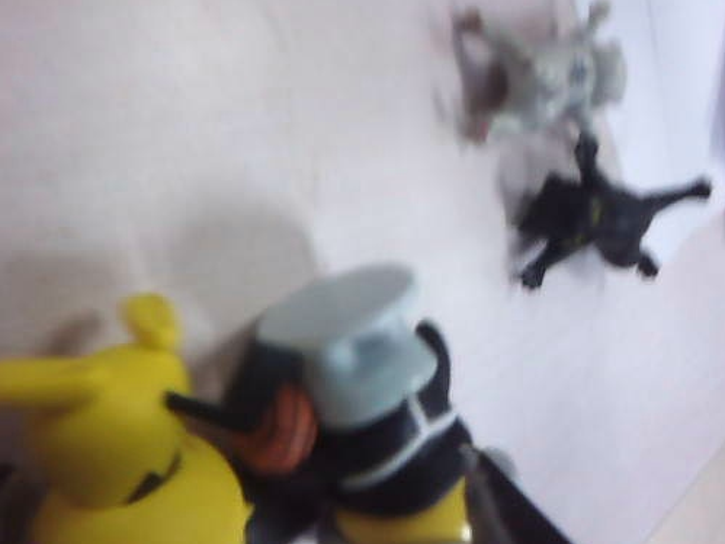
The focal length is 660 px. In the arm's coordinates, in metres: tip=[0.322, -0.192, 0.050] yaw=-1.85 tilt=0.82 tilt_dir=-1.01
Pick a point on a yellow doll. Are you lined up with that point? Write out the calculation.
Yellow doll: pixel (109, 435)
Spot straight below the gripper: (235, 479)
Offset right in the picture ≈ -0.019 m
Offset up in the picture ≈ 0.009 m
Picture right, in the arm's axes = (cos(yaw), sin(yaw)) = (cos(-1.85), sin(-1.85)) = (-0.276, -0.961)
Picture up, in the arm's axes = (-sin(yaw), cos(yaw)) = (0.961, -0.276)
Move = offset right * picture right + offset up * picture up = -0.019 * (-0.276, -0.961) + 0.009 * (0.961, -0.276) = (0.014, 0.016) m
Goal = tip + move = (0.322, -0.192) + (0.014, 0.016) = (0.336, -0.176) m
Length of the move = sqrt(0.014^2 + 0.016^2) = 0.021 m
Lined up (within 0.02 m)? 0.021 >= 0.02, so no
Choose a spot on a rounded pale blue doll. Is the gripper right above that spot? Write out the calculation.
Rounded pale blue doll: pixel (356, 345)
Spot straight below the gripper: (235, 479)
Offset right in the picture ≈ 0.027 m
Offset up in the picture ≈ 0.017 m
Picture right, in the arm's axes = (cos(yaw), sin(yaw)) = (cos(-1.85), sin(-1.85)) = (-0.276, -0.961)
Picture up, in the arm's axes = (-sin(yaw), cos(yaw)) = (0.961, -0.276)
Move = offset right * picture right + offset up * picture up = 0.027 * (-0.276, -0.961) + 0.017 * (0.961, -0.276) = (0.009, -0.031) m
Goal = tip + move = (0.322, -0.192) + (0.009, -0.031) = (0.331, -0.223) m
Length of the move = sqrt(0.009^2 + (-0.031)^2) = 0.032 m
Lined up (within 0.02 m)? 0.032 >= 0.02, so no
